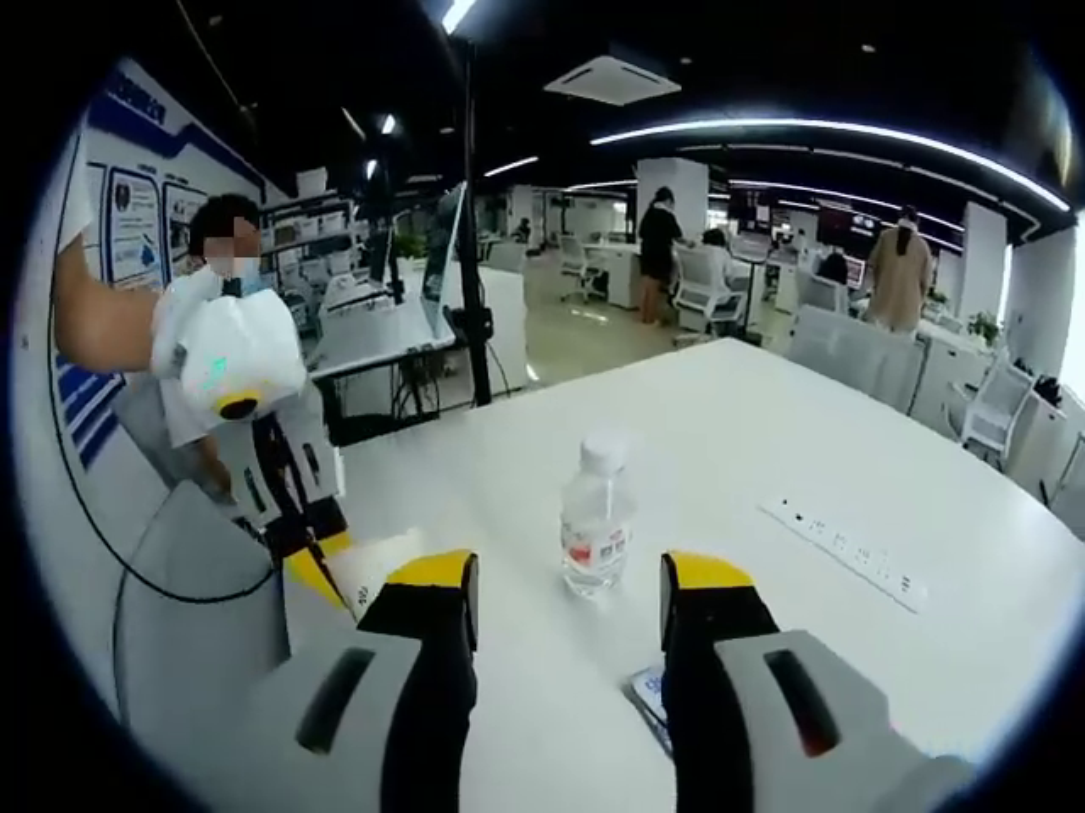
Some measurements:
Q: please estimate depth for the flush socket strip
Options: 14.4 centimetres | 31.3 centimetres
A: 31.3 centimetres
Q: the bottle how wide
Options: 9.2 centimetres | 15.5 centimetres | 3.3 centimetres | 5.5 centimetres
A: 5.5 centimetres
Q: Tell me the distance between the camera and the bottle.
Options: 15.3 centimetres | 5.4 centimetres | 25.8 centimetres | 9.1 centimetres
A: 25.8 centimetres
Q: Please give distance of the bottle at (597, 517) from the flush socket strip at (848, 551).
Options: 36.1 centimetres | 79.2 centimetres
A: 36.1 centimetres
